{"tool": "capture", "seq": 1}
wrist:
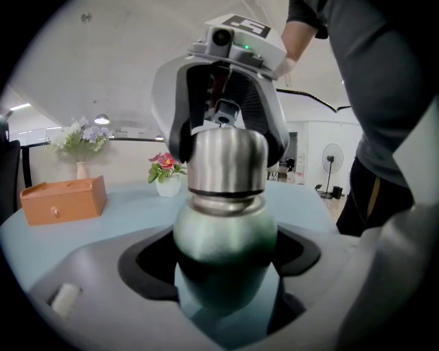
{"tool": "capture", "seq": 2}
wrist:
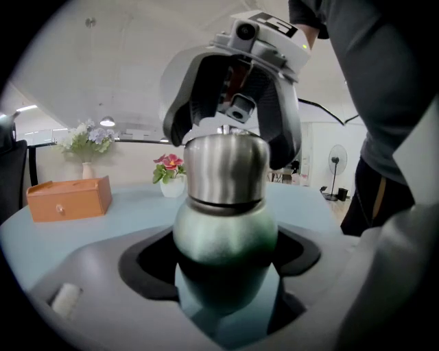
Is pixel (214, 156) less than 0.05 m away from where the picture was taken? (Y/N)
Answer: N
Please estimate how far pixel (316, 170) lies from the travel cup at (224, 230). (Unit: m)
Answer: Somewhere around 3.520 m.
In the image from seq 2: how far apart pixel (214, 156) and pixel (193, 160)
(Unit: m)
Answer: That's roughly 0.017 m.
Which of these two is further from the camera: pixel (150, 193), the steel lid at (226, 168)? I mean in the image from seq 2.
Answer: My answer is pixel (150, 193).
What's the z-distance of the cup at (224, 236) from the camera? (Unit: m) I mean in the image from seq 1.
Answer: Roughly 0.063 m.
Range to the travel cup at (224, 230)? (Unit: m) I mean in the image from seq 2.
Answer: 0.064 m, roughly.
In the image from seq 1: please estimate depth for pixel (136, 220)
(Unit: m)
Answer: Roughly 0.175 m from the viewpoint.
